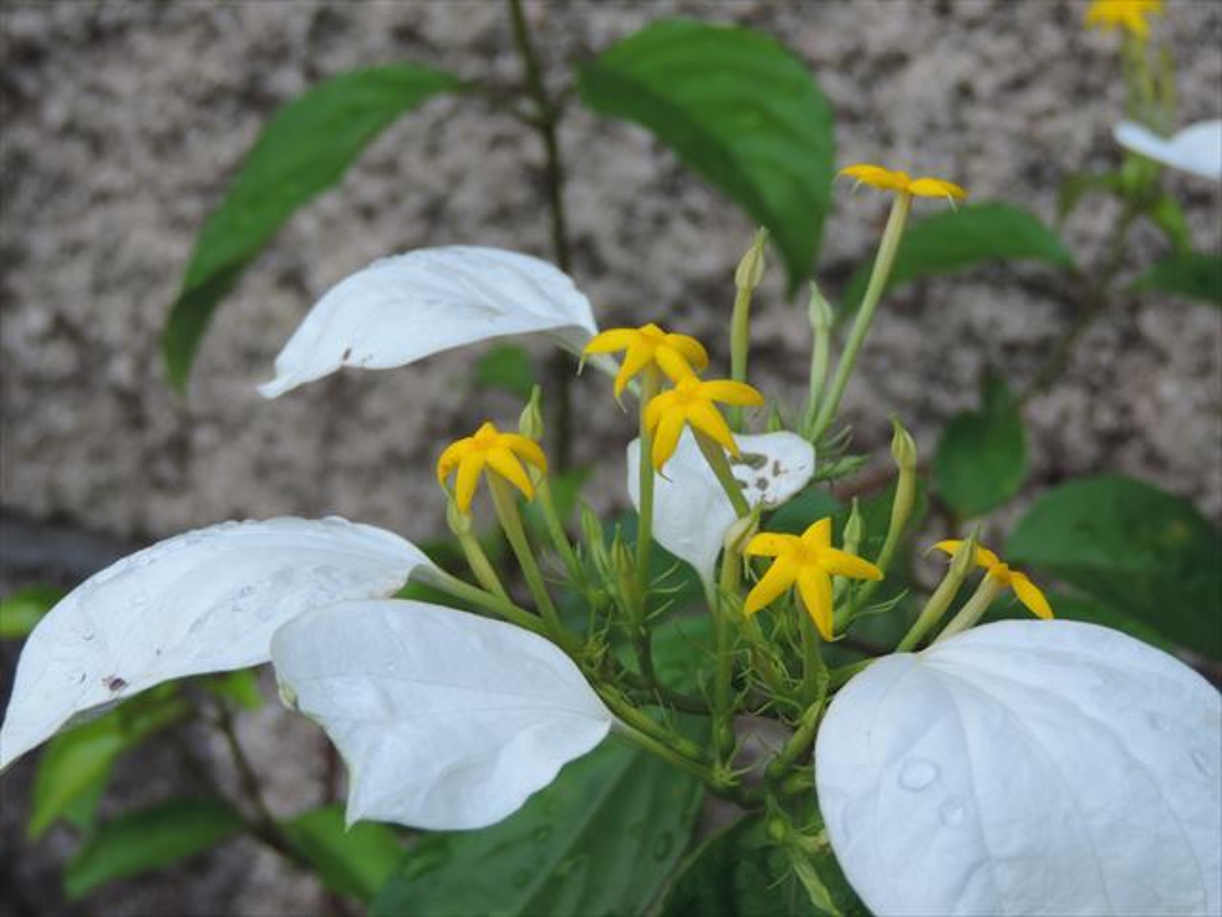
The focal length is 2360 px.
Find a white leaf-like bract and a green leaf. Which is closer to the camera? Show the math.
White leaf-like bract: at (432, 310), depth ≈ 22.4 cm
Green leaf: at (285, 186), depth ≈ 29.0 cm
Comparison: 22.4 < 29.0
Closer: white leaf-like bract
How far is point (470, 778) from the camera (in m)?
0.179
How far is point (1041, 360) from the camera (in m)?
0.347
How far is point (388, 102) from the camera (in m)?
0.299
